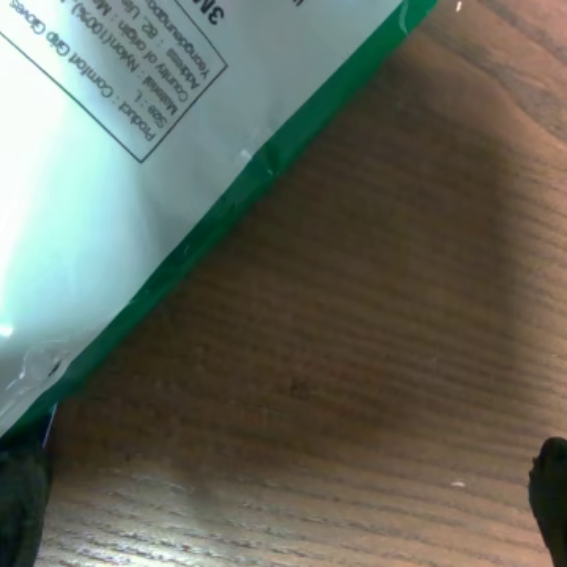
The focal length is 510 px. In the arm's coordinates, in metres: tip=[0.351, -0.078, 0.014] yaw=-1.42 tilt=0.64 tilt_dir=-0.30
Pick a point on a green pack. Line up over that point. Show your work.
Green pack: pixel (18, 205)
Where the gripper would land: (259, 446)
Offset right in the image ≈ -0.045 m
Offset up in the image ≈ 0.042 m
Image right, in the arm's axes = (cos(yaw), sin(yaw)) = (cos(-1.42), sin(-1.42)) = (0.150, -0.989)
Image up, in the arm's axes = (-sin(yaw), cos(yaw)) = (0.989, 0.150)
Move = offset right × image right + offset up × image up = -0.045 × (0.150, -0.989) + 0.042 × (0.989, 0.150) = (0.035, 0.051) m
Goal = tip + move = (0.351, -0.078) + (0.035, 0.051) = (0.386, -0.027) m
Distance to move = √(0.035² + 0.051²) = 0.062 m
Lined up before moving (within 0.02 m)? 0.062 ≥ 0.02, so no
